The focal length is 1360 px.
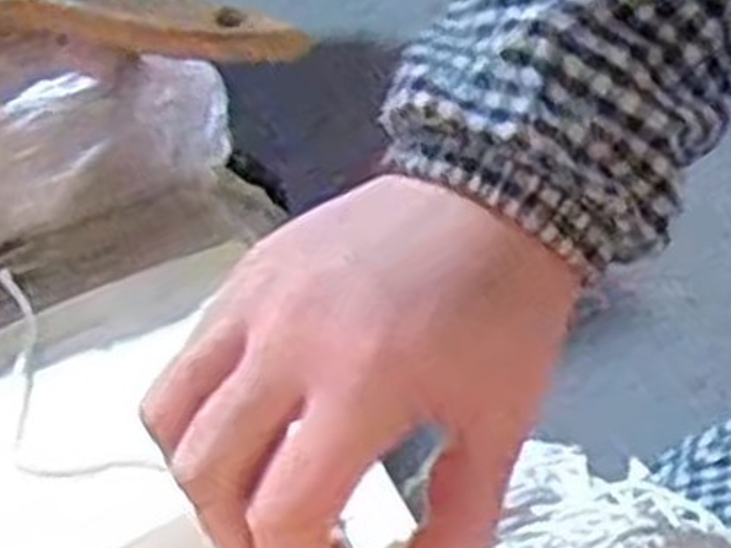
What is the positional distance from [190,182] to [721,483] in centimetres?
21.4

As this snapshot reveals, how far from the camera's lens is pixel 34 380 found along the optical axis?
440mm

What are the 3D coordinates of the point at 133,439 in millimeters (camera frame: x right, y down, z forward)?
(-71, 51, 416)

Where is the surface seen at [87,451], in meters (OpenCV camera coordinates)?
(-0.085, 0.054, 0.416)

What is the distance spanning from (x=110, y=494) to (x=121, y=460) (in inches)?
0.48

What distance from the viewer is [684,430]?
1.45 meters

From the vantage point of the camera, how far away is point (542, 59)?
0.33 m

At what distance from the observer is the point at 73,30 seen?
45.2 centimetres

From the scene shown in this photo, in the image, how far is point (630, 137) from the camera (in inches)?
13.25

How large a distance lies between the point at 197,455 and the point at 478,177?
9.7 centimetres

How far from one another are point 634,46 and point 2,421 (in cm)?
23.0

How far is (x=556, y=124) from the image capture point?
0.33 metres

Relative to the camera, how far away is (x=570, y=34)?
33.3 cm

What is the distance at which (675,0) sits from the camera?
0.34 metres

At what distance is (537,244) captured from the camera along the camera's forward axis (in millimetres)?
336

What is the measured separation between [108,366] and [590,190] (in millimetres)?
181

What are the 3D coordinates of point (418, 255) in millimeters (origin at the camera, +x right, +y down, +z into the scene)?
(13, -4, 328)
